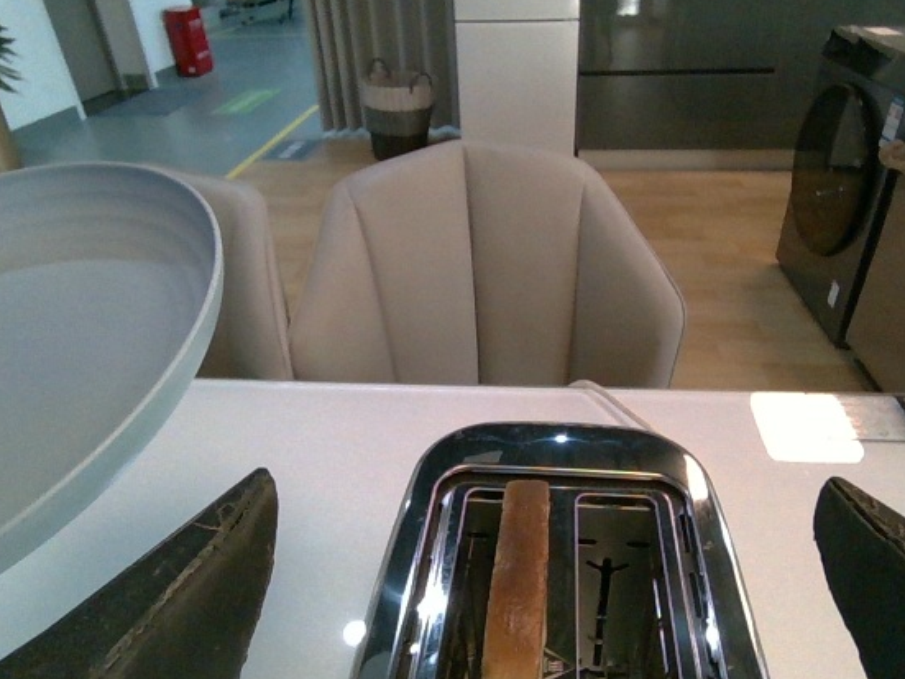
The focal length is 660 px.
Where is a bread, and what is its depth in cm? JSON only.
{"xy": [516, 604], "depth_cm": 20.7}
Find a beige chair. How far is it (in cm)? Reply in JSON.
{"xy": [483, 270], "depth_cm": 87.7}
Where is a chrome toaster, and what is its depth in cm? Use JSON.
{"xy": [703, 604], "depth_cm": 25.6}
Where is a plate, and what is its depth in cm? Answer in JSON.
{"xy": [81, 326], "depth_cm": 24.8}
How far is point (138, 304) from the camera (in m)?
0.247
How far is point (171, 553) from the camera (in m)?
0.078
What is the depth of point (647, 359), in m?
0.841
